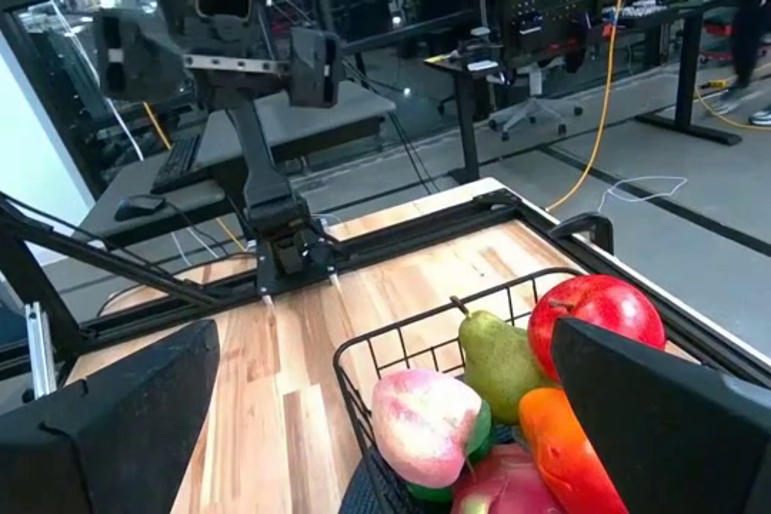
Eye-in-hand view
Q: Within the frame, could more equal-width items be lined up side by side to the right of the pear at <503, 373> than to its left?
A: No
Q: If the photo is cropped starting at the lower edge, would the orange pepper at <570, 466> be removed before the pear at <503, 373>?
A: Yes
Q: In the camera's view, which way, left or right, should the orange pepper at <570, 466> be pushed to move it toward the gripper?
A: Left
Q: In the camera view, which side of the orange pepper at <570, 466>, left or right, faces toward the gripper?
A: Left
Q: Which edge of the pear at <503, 373>, left or right as the camera sees it, should a person grab to hold it at the end nearest the gripper?
A: Left
